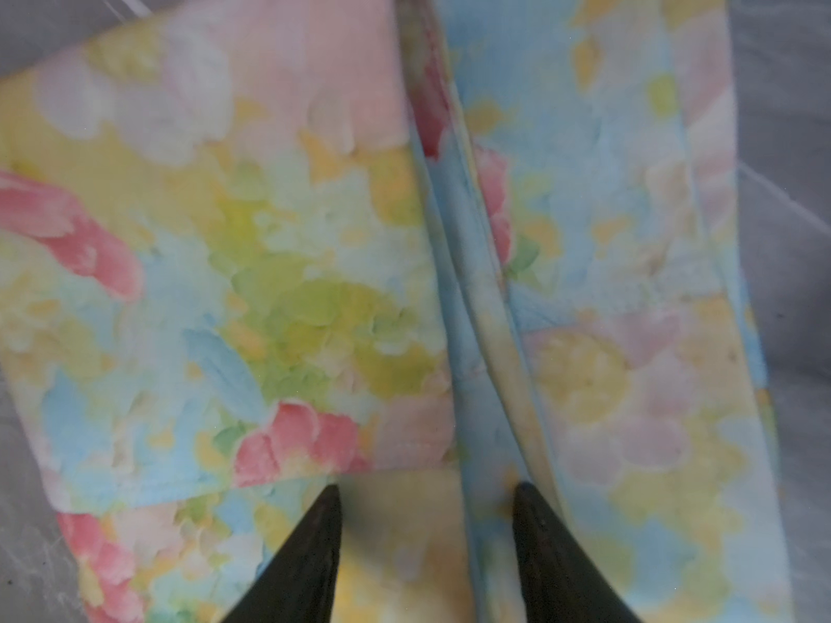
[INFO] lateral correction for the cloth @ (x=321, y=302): left
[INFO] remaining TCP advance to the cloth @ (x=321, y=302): 1.4 centimeters
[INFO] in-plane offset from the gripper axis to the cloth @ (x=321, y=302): 2.7 centimeters to the left and 5.0 centimeters up
